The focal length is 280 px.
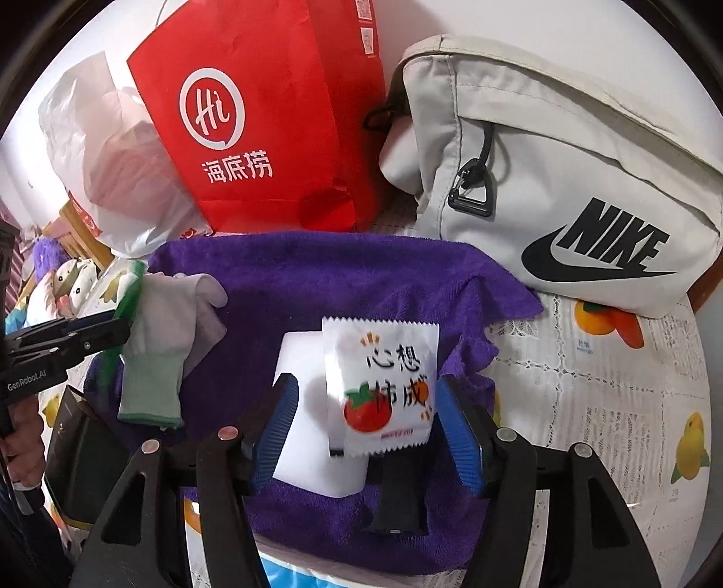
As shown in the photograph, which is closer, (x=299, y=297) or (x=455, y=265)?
(x=455, y=265)

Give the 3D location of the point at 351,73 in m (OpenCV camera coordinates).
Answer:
(-0.012, -0.177, 0.156)

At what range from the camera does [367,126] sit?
0.651 feet

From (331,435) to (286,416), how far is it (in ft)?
0.084

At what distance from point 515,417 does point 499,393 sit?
0.020 metres

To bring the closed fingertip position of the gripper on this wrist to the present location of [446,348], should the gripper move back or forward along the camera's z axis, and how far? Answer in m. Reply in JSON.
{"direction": "forward", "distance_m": 0.025}

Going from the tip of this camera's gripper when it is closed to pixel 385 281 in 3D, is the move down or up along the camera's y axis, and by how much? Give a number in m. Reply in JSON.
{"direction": "up", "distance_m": 0.056}

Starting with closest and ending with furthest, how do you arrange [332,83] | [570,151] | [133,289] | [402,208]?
[570,151], [332,83], [133,289], [402,208]

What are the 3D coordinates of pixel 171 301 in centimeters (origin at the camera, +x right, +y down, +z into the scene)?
(-15.4, -0.5, 18.0)

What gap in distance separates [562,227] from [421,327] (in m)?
0.115

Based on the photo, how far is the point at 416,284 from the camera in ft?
0.658

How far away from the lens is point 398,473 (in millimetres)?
120

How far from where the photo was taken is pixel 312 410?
119mm

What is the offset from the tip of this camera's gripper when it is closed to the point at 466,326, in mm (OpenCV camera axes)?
(55, -26, 23)

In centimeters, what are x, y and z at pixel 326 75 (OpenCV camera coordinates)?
(-2.7, -15.4, 13.5)

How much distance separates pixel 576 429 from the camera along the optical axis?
0.440ft

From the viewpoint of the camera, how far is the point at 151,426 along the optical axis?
16.6cm

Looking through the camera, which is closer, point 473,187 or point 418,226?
point 473,187

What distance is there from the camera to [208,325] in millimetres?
205

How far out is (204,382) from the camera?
18.8 cm

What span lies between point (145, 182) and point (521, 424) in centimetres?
45.3

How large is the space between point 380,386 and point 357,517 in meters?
0.073

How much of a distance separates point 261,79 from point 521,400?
0.285m

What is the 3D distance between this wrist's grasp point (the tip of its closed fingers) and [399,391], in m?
0.015

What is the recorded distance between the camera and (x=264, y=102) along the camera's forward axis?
15.4cm

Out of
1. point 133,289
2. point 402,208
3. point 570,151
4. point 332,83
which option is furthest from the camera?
point 402,208
